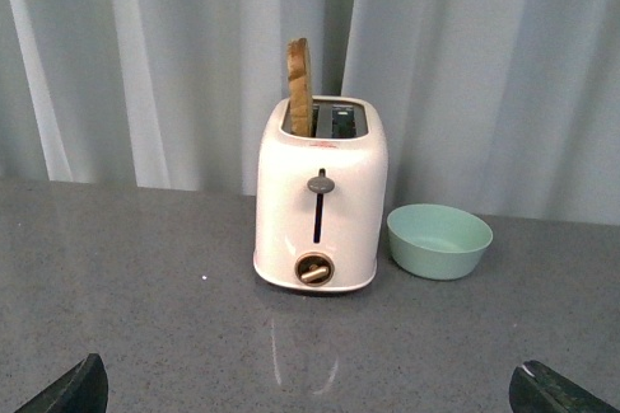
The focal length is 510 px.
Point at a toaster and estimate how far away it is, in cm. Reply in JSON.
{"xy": [320, 182], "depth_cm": 44.6}
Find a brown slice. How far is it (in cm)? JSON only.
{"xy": [298, 46], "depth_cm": 50.5}
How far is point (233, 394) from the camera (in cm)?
42.5
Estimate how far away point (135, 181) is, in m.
0.814
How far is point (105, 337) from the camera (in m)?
0.489
